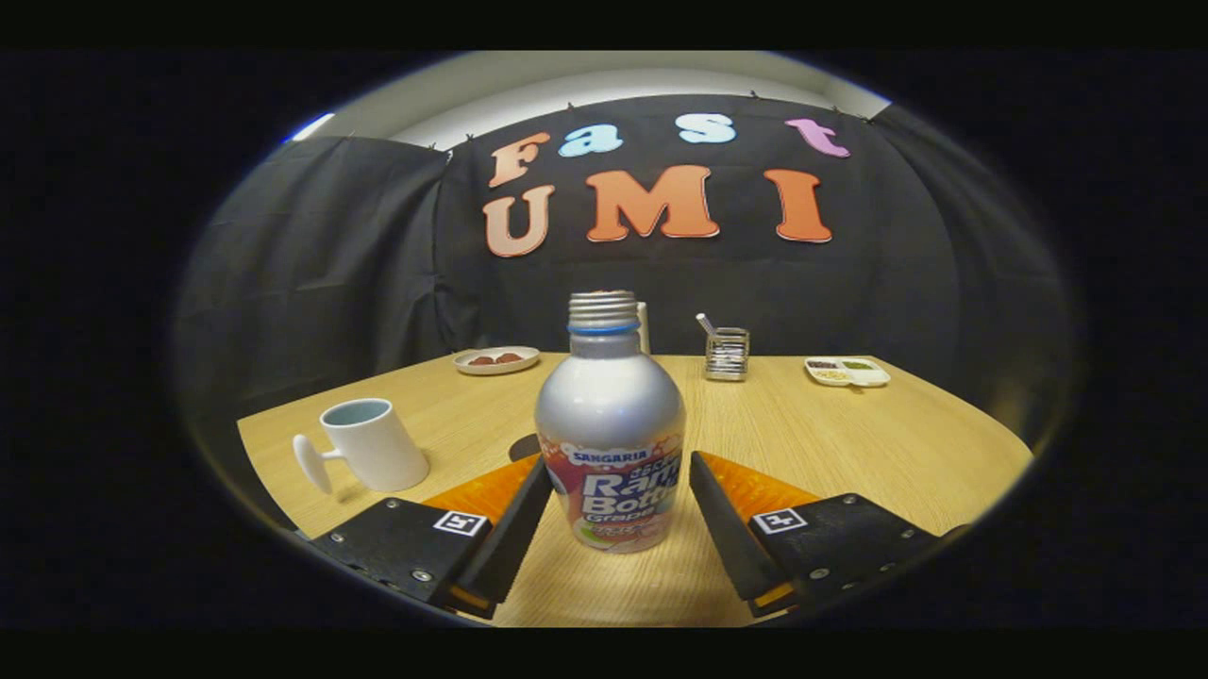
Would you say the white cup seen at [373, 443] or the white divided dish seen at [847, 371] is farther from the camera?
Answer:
the white divided dish
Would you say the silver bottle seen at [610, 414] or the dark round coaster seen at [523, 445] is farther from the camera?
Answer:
the dark round coaster
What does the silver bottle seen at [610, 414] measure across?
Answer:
roughly 66 mm
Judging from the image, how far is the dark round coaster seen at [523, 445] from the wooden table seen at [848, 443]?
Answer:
roughly 379 mm
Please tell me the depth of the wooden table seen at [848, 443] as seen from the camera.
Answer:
roughly 261 mm
